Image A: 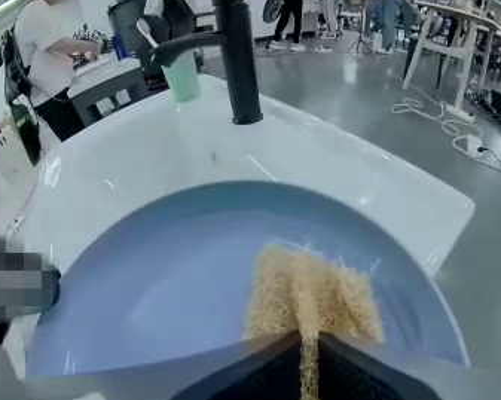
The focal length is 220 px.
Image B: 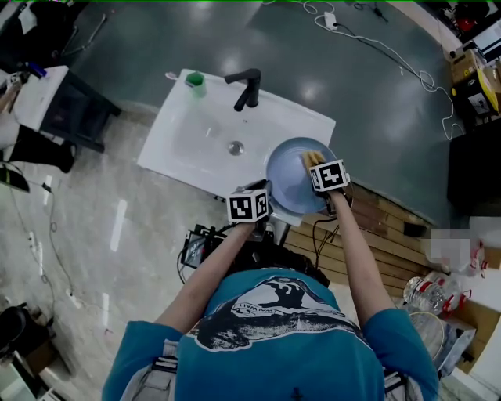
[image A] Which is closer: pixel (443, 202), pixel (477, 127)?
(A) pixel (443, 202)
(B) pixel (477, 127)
A
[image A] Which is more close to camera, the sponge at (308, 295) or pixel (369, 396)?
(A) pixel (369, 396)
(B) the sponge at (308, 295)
A
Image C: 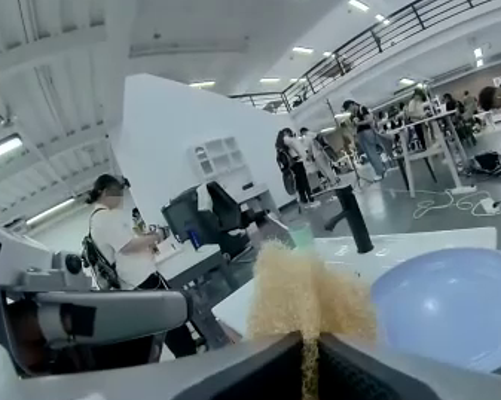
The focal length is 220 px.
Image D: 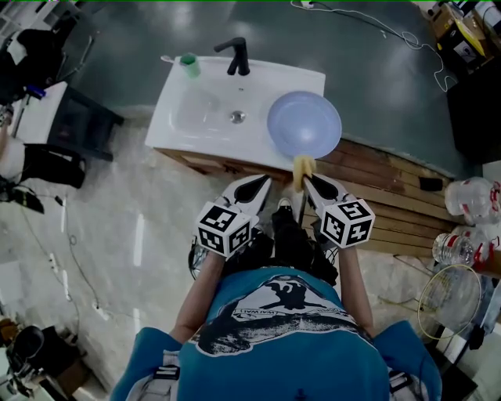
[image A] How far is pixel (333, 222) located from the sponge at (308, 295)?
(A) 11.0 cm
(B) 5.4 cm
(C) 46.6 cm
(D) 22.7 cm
B
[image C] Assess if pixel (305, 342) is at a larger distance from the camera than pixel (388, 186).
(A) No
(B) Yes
A
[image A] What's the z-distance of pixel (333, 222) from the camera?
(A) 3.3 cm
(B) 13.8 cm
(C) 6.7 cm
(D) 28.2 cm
B
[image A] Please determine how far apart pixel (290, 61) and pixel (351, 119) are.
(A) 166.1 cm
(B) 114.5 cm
A
